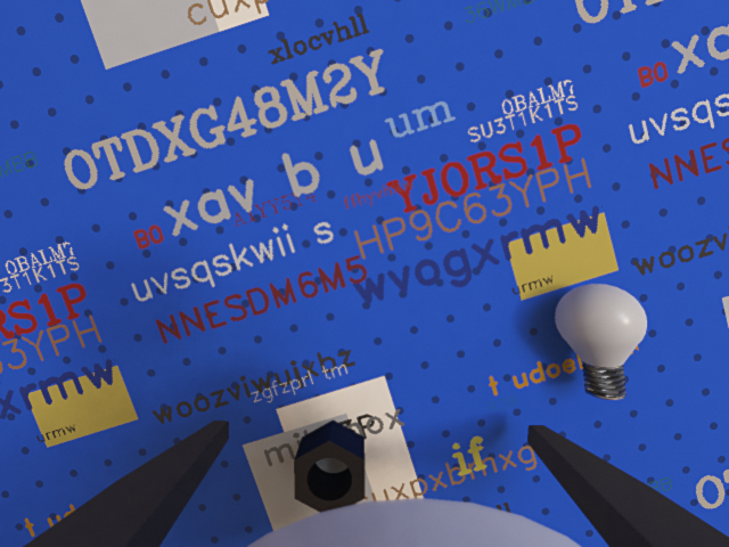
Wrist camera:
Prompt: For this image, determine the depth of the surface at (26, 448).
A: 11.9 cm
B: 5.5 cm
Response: A

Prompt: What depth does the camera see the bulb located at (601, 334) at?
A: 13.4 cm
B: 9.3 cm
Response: B

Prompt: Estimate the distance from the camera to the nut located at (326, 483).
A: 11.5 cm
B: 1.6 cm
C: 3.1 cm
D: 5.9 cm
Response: A

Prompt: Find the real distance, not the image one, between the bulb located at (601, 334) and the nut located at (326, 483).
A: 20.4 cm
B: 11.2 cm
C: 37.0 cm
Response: B

